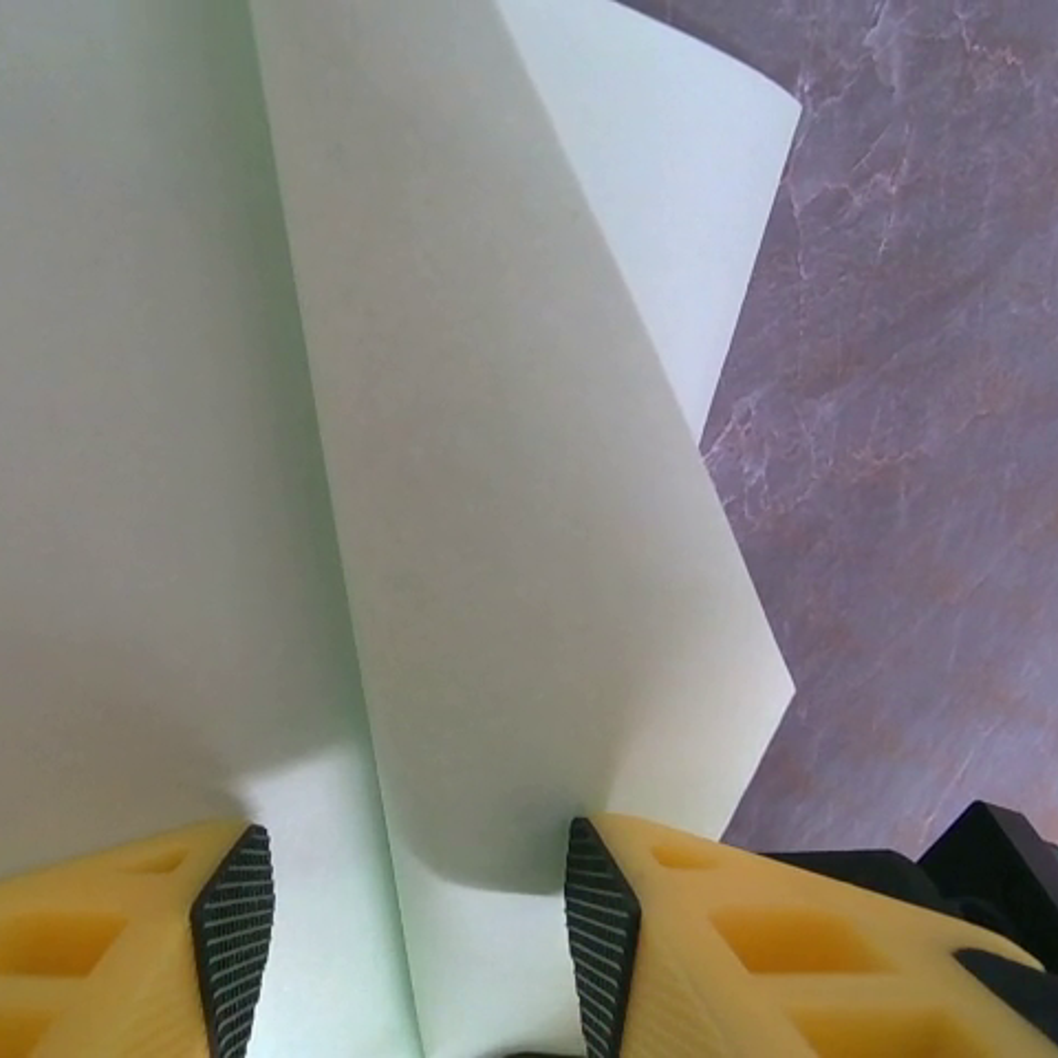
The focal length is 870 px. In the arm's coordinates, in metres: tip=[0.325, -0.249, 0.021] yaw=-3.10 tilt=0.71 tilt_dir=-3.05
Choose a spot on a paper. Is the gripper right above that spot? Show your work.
Paper: pixel (148, 441)
Going straight down, the gripper lands at: (370, 816)
Error right in the image ≈ -0.018 m
Error up in the image ≈ 0.049 m
Image right, in the arm's axes = (cos(yaw), sin(yaw)) = (cos(-3.10), sin(-3.10)) = (-0.999, -0.042)
Image up, in the arm's axes = (-sin(yaw), cos(yaw)) = (0.042, -0.999)
Move = error right * image right + error up * image up = -0.018 * (-0.999, -0.042) + 0.049 * (0.042, -0.999) = (0.020, -0.048) m
Target = tip + move = (0.325, -0.249) + (0.020, -0.048) = (0.345, -0.297) m
Length of the move = sqrt(0.020^2 + (-0.048)^2) = 0.052 m
Lined up (within 0.02 m)? 0.052 >= 0.02, so no
